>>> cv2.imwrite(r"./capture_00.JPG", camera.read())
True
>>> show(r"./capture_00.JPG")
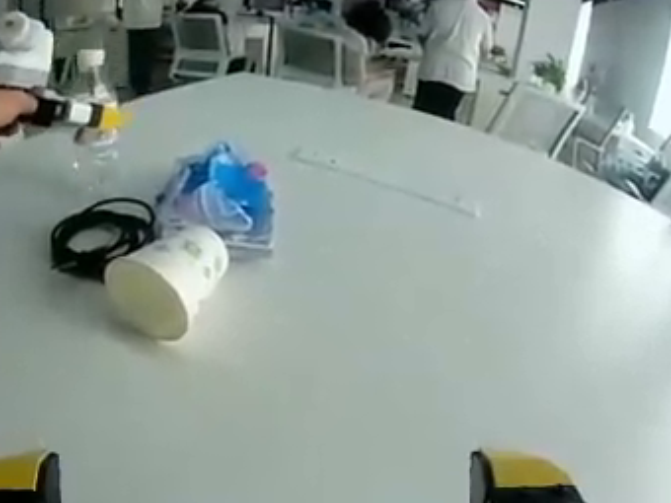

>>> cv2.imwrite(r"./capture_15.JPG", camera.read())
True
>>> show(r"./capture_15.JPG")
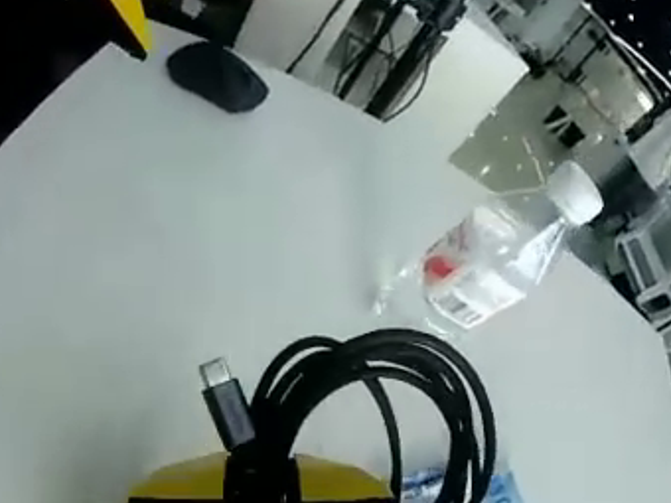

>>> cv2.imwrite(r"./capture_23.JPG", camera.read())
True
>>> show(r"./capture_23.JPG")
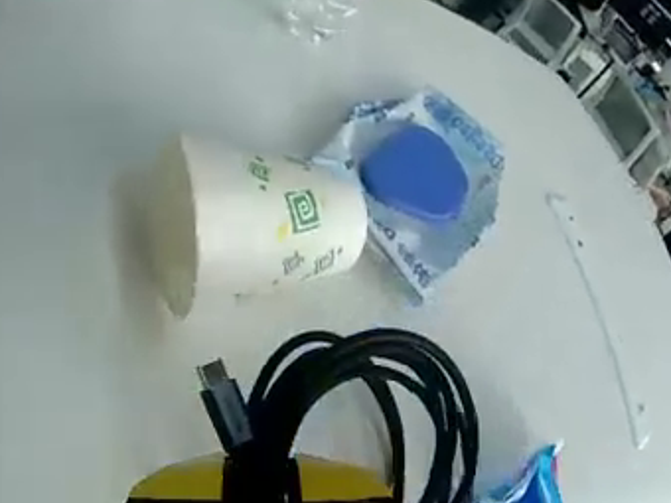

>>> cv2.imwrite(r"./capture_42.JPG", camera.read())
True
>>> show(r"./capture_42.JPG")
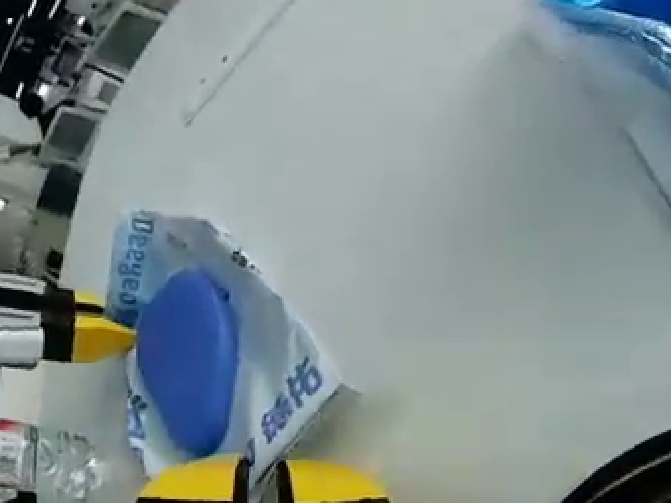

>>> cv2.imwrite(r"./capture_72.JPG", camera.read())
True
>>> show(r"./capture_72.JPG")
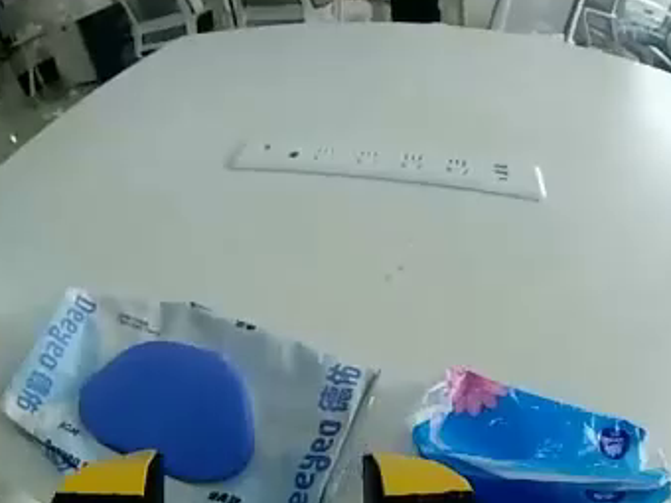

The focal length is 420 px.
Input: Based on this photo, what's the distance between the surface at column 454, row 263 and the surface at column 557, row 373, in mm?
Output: 102
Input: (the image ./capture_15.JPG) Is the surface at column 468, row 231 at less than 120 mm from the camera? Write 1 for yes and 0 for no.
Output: 0
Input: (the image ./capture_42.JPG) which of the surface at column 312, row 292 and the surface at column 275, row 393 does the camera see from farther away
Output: surface at column 312, row 292
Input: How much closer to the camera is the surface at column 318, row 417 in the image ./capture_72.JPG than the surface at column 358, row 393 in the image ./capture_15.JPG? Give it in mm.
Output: 72
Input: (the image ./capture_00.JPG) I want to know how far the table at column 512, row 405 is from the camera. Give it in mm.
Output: 298
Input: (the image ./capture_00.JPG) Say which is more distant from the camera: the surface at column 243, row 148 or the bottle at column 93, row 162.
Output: surface at column 243, row 148
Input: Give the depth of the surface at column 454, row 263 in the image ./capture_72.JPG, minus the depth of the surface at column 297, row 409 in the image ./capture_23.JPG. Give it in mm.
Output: 153
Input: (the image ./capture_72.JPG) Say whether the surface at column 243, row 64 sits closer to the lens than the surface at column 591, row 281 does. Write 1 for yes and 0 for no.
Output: 0
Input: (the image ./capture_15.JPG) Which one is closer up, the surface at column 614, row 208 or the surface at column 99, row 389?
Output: surface at column 99, row 389
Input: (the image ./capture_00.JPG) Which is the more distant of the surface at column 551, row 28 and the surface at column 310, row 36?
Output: surface at column 551, row 28
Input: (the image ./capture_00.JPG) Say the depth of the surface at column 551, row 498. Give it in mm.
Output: 77
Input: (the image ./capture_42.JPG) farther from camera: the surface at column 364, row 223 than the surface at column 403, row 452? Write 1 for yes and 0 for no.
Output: 1
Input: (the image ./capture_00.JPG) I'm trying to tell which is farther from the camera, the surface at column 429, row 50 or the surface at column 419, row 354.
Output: surface at column 429, row 50
